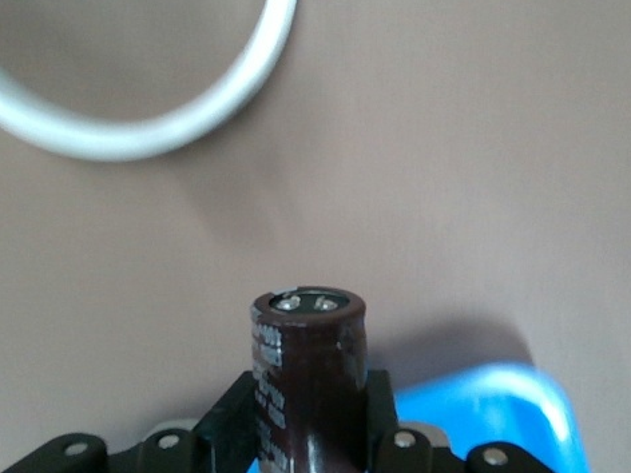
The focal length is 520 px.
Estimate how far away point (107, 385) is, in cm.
27.4
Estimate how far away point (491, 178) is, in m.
0.248
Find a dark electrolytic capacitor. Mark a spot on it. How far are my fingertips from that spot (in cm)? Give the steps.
Where the fingertips would meet: at (311, 418), depth ≈ 16.4 cm
Dark electrolytic capacitor: at (308, 329), depth ≈ 12.3 cm
Forward = object depth - fingertip depth = 12.3 - 16.4 = -4.1 cm
Right of the fingertips ≈ 0.2 cm
Down from the fingertips ≈ -3.7 cm
Distance = sqrt(forward^2 + right^2 + down^2) = sqrt((-4.1)^2 + 0.2^2 + (-3.7)^2) = 5.5 cm
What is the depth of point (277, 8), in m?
0.207
